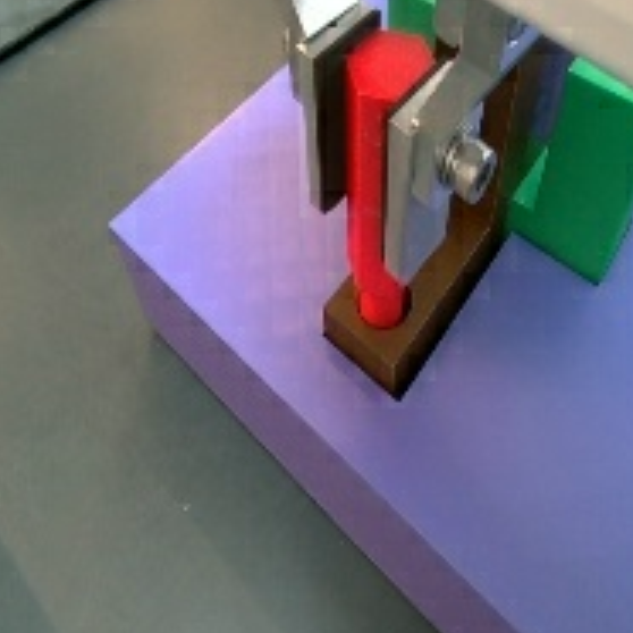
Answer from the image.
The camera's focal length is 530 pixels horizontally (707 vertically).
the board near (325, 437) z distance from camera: 16.9 cm
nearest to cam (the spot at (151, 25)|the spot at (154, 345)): the spot at (154, 345)
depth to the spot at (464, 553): 14.8 cm
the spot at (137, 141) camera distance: 33.4 cm
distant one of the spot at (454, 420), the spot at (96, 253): the spot at (96, 253)
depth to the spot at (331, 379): 17.9 cm
